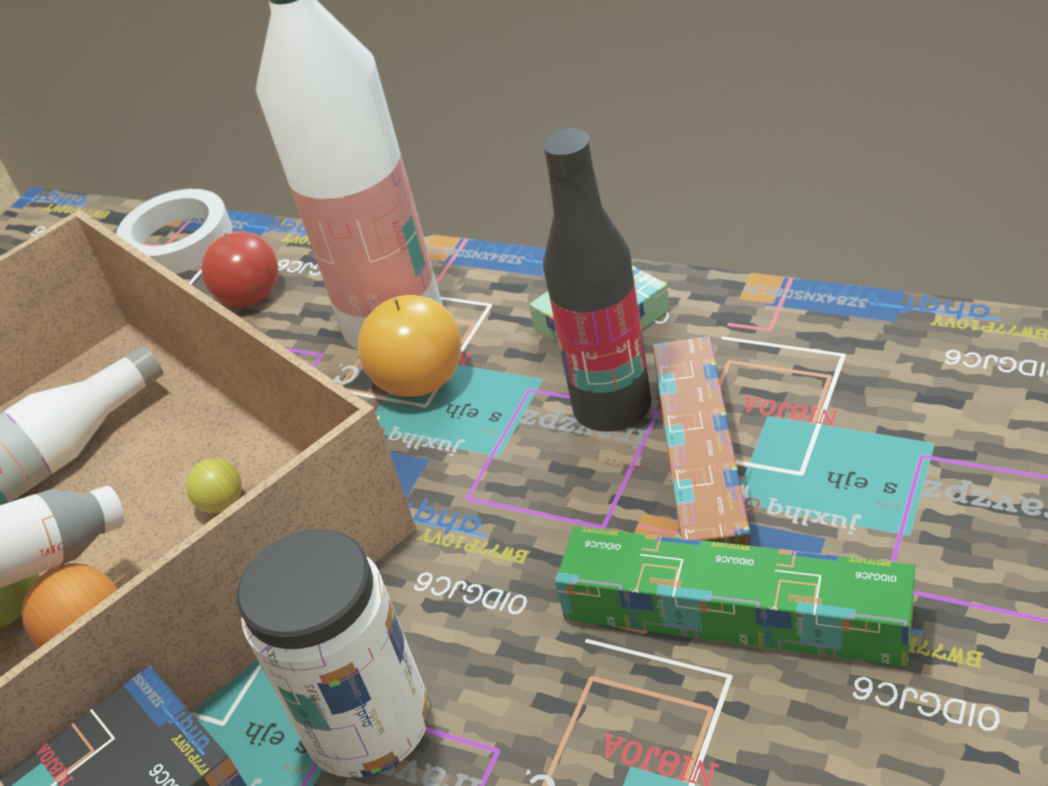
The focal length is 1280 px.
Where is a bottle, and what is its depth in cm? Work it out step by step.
Location: (65, 421)
Endpoints: (49, 389), (86, 443)
Size in pixels = √((86 − 49)² + (443 − 389)²) = 65 px
Actual size ≈ 5.0 cm
Depth = focal length × actual size / size in pixels = 1280 × 5.0 / 65 = 98.5 cm
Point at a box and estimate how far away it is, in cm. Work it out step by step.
Location: (740, 594)
Endpoints: (557, 575), (912, 615)
Size in pixels = √((912 − 557)² + (615 − 575)²) = 357 px
Actual size ≈ 21.2 cm
Depth = focal length × actual size / size in pixels = 1280 × 21.2 / 357 = 76.0 cm
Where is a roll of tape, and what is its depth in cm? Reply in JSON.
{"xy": [172, 212], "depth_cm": 124.8}
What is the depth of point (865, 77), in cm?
288.2
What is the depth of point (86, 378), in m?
1.092
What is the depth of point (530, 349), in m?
1.024
